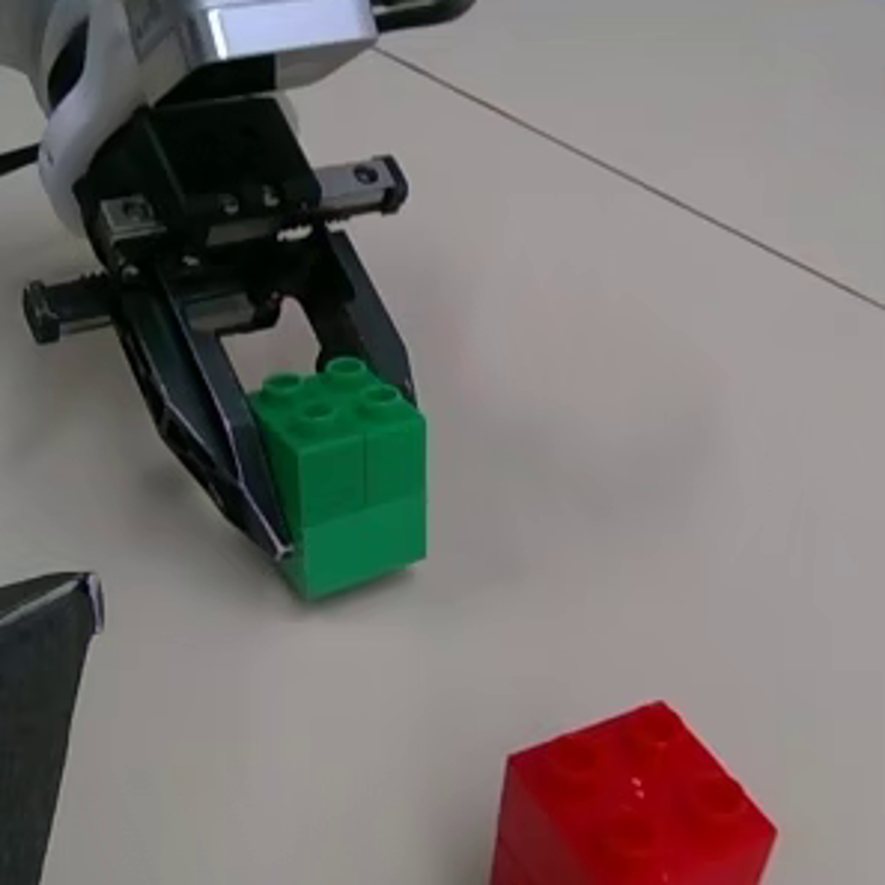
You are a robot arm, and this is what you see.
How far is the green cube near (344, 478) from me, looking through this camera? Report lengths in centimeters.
25 centimeters
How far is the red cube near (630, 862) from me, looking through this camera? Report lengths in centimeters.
17 centimeters
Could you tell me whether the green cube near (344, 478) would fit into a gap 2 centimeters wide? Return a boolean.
false
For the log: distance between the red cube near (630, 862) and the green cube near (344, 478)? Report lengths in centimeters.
11 centimeters
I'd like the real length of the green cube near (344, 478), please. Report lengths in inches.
2 inches
